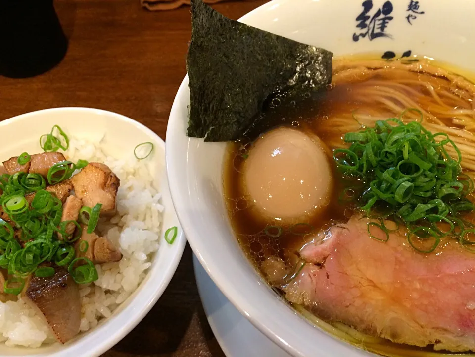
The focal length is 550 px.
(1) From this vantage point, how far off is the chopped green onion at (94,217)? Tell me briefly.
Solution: About 286 mm.
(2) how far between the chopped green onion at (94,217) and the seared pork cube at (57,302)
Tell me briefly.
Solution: It comes to 47 mm.
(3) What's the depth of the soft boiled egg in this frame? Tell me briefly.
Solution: It's 277 mm away.
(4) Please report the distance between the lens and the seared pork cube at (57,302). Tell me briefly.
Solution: Roughly 264 mm.
